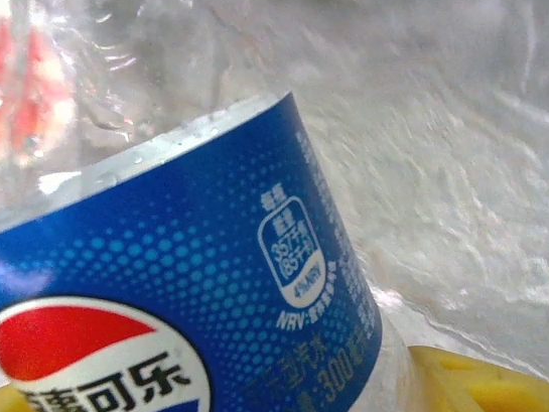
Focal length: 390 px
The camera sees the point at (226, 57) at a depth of 170 mm.
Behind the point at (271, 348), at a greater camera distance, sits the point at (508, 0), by 85 mm.
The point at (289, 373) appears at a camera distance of 60 mm.
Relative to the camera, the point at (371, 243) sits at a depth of 173 mm.
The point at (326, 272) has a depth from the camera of 67 mm.
